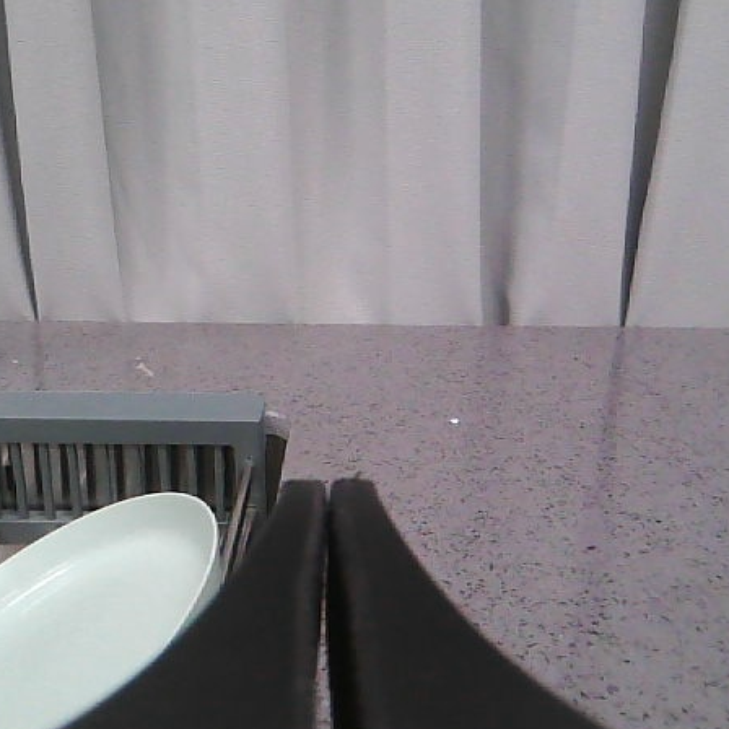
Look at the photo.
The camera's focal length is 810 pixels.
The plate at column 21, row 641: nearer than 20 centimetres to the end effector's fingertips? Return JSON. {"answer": false}
